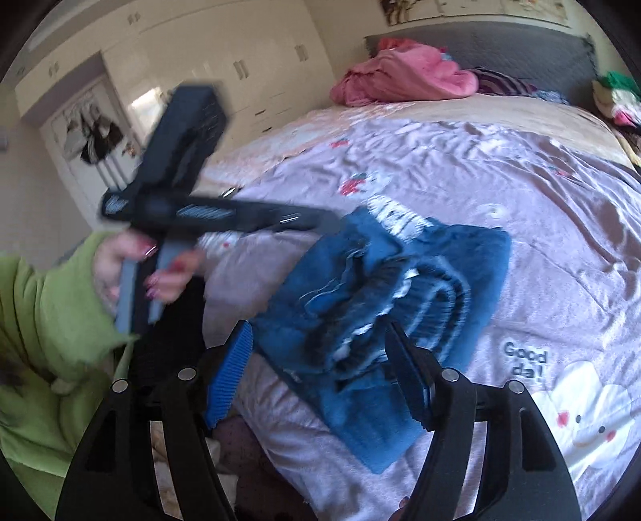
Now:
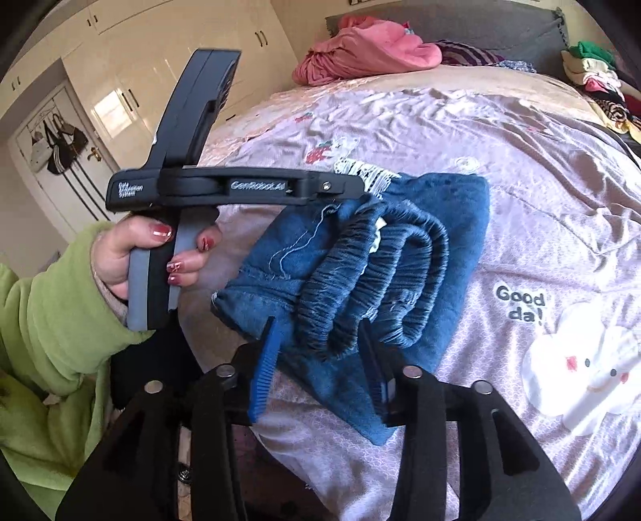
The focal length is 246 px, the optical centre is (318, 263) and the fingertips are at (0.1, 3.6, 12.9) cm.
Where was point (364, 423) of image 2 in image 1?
[366, 455]
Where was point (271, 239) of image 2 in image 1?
[301, 275]
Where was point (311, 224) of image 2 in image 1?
[339, 268]
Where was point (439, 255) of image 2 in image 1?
[458, 311]
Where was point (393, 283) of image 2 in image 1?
[414, 331]
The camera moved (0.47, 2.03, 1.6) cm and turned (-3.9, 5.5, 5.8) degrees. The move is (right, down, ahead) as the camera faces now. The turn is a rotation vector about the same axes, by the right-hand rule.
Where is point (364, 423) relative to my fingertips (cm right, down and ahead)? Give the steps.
Same point in image 1: (366, 455)
Lens distortion: too large to triangulate
Estimated depth ≈ 11.5 cm
Right of the camera ≈ 2.6 cm
Down from the camera ≈ 9.0 cm
From the fingertips = (right, down, depth) - fingertips = (2.6, 9.0, 11.5) - (0.1, 3.6, 12.9) = (2.5, 5.4, -1.4) cm
Between the fingers? no
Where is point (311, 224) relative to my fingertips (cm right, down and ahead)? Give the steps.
Same point in image 1: (339, 268)
Lens distortion: small
Corrected for the turn = (339, 268) rotated by (3.9, -5.5, -5.8) degrees = (315, 250)
Parallax in y = 250 - 224 = 26 px
Pixels from centre = 250 - 263 = -13 px
Depth = (focal length × move down - pixels from centre × move ahead) / parallax = (246 × 2.03 - (-13) × 1.6) / 26 = (499.38 - (-20.8)) / 26 = 520.18 / 26 = 20.0 cm
Right of the camera = (x - centre x) × depth / focal length = (311 - 318) × 20.0 / 246 = -0.6 cm
Down from the camera = (y - centre y) × depth / focal length = (224 - 263) × 20.0 / 246 = -3.2 cm
From the fingertips = (right, down, depth) - fingertips = (-0.6, -3.2, 20.0) - (0.1, 3.6, 12.9) = (-0.7, -6.8, 7.1) cm
Between the fingers? no
